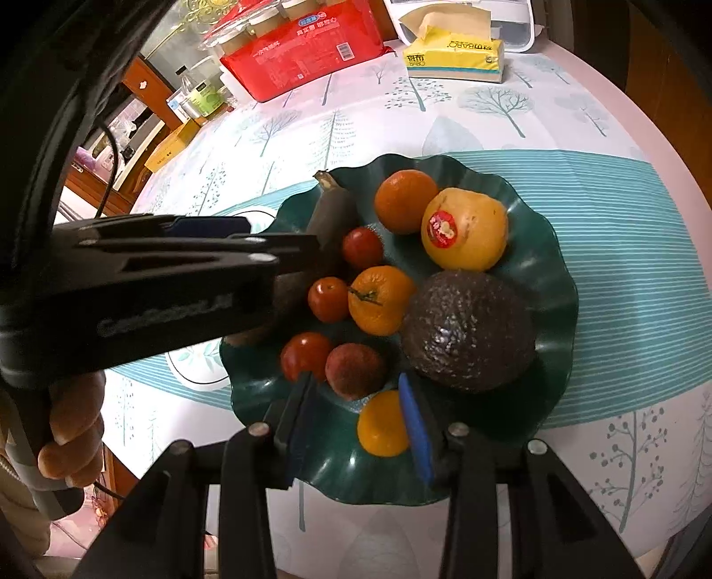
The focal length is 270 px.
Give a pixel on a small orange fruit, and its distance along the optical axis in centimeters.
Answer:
[381, 427], 12.3 centimeters

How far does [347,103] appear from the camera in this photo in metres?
0.300

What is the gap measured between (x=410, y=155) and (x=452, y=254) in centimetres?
14.5

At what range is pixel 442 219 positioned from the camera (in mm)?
129

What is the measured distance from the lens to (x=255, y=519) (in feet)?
0.138

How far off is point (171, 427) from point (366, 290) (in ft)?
0.812

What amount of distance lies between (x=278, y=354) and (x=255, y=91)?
524 millimetres

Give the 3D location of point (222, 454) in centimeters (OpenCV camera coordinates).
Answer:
(-4.1, 4.5, 6.6)

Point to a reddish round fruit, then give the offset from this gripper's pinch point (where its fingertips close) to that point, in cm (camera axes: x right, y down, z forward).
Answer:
(356, 369), offset (-0.2, -0.5, 0.5)

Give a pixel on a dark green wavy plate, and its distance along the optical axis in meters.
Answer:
(547,249), 0.127 meters

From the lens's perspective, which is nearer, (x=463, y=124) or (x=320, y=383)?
(x=320, y=383)

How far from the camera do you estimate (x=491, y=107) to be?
213mm

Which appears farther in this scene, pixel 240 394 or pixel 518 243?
pixel 240 394

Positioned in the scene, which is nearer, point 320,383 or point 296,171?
point 320,383

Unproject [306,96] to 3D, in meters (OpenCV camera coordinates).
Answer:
(-0.087, -0.357, 0.357)

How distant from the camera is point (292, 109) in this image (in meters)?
0.351

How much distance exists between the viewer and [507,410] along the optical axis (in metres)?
0.113

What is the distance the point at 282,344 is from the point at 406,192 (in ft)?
0.415

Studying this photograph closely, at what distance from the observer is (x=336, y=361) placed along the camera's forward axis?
138mm

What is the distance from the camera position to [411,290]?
141 millimetres
